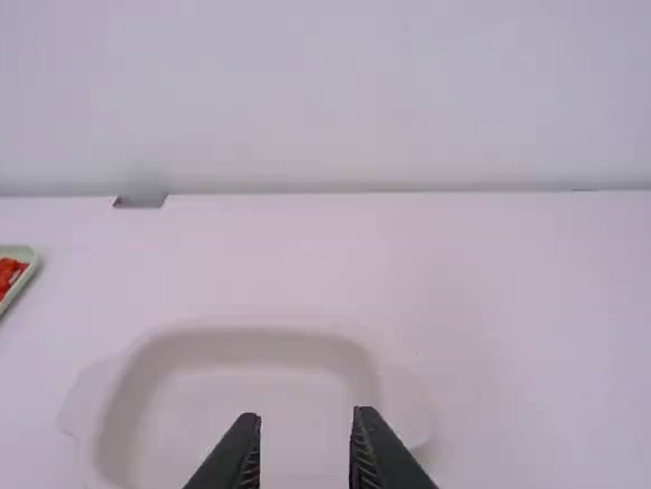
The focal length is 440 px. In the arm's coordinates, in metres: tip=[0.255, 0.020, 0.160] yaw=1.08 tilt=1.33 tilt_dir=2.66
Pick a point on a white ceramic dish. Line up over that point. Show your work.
White ceramic dish: pixel (250, 336)
Where the gripper would land: below the image
Error right in the image ≈ -0.051 m
Error up in the image ≈ 0.180 m
Image right, in the arm's axes = (cos(yaw), sin(yaw)) = (cos(1.08), sin(1.08)) = (0.471, 0.882)
Image up, in the arm's axes = (-sin(yaw), cos(yaw)) = (-0.882, 0.471)
Move = error right · image right + error up · image up = -0.051 · (0.471, 0.882) + 0.180 · (-0.882, 0.471) = (-0.183, 0.040) m
Target = tip + move = (0.255, 0.020) + (-0.183, 0.040) = (0.072, 0.060) m
Length of the move = √((-0.183)² + 0.040²) = 0.187 m
Lined up to begin with (within 0.02 m)? 0.187 ≥ 0.02, so no
